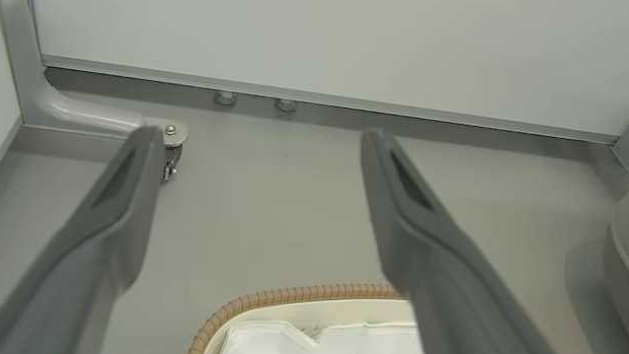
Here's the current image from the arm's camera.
So how far away from us is the surface at x=133, y=21 in this picture? No need to be exact. Don't use digits.
Answer: sixty-four centimetres
Can you see the basket?
Answer: yep
The surface at x=29, y=194 and the surface at x=108, y=29: distance? No need to be exact. Don't use digits.
Answer: twenty-five centimetres
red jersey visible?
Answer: nope
